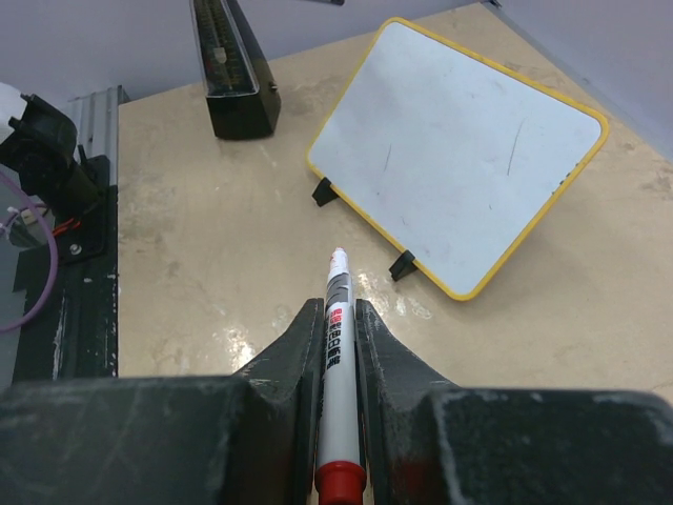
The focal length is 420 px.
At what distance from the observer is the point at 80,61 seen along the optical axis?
69.8 centimetres

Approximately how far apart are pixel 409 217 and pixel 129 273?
34.9 centimetres

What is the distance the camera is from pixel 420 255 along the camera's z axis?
0.44 metres

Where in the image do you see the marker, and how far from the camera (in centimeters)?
(340,369), 10.8 centimeters

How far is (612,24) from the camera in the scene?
1.873 feet

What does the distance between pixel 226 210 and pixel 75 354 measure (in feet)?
0.79

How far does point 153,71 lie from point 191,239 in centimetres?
40.7

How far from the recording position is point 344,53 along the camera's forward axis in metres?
0.74

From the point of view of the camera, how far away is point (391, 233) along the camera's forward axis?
1.526ft

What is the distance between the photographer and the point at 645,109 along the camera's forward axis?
1.844 feet

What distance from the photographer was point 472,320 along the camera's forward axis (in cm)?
42.6

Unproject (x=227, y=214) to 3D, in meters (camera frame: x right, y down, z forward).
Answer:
(-0.155, -0.059, 0.548)

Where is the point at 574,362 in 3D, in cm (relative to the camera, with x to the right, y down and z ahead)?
(21.9, 9.9, 39.1)

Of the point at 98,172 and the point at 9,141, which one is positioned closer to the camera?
the point at 9,141

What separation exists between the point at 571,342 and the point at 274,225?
35.8 cm

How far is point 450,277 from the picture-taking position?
0.42 meters

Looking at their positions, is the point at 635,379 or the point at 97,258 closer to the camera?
the point at 635,379

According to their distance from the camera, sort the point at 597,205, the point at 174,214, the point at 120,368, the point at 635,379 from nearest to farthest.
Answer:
1. the point at 635,379
2. the point at 120,368
3. the point at 597,205
4. the point at 174,214
